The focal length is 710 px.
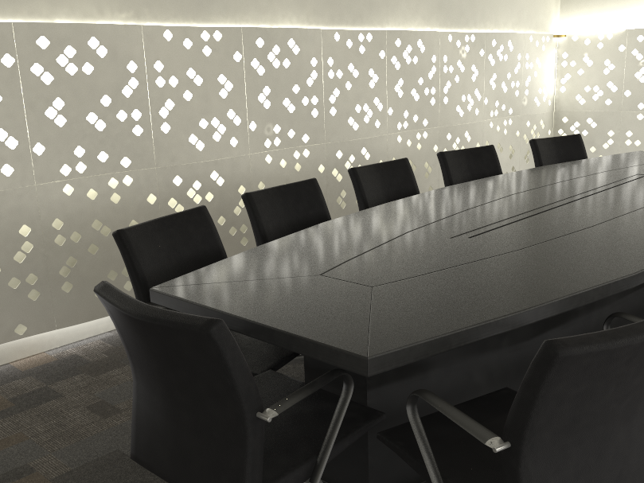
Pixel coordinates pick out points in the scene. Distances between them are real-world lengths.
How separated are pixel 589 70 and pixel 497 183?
341 cm

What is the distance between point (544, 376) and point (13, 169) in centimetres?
253

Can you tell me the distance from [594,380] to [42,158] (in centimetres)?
252

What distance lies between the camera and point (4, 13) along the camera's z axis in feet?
9.41

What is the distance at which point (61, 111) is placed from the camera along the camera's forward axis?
3.03 m

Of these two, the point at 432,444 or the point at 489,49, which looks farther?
the point at 489,49

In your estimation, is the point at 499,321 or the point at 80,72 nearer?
the point at 499,321

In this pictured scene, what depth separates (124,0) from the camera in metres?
3.24

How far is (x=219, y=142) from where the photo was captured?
364cm

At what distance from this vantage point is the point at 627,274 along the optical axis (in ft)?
5.82

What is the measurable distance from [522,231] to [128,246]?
1.23 metres

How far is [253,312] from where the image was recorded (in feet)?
5.25

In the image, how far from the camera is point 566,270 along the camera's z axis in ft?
6.02

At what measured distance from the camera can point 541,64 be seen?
6.05 m

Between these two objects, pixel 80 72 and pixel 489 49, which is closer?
pixel 80 72

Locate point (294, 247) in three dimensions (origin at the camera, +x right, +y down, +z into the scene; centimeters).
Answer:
(-9, 2, 217)

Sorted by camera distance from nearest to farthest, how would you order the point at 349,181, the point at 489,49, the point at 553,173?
the point at 553,173
the point at 349,181
the point at 489,49

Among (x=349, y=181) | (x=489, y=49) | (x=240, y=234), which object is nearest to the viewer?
(x=240, y=234)

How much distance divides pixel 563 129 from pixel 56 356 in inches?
190

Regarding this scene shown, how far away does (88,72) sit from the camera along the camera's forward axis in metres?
3.16

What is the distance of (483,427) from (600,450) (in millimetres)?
224

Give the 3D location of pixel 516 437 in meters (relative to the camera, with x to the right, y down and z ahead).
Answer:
(0.33, 0.34, 1.20)

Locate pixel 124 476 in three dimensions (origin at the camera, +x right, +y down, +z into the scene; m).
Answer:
(-0.61, 0.72, 2.15)
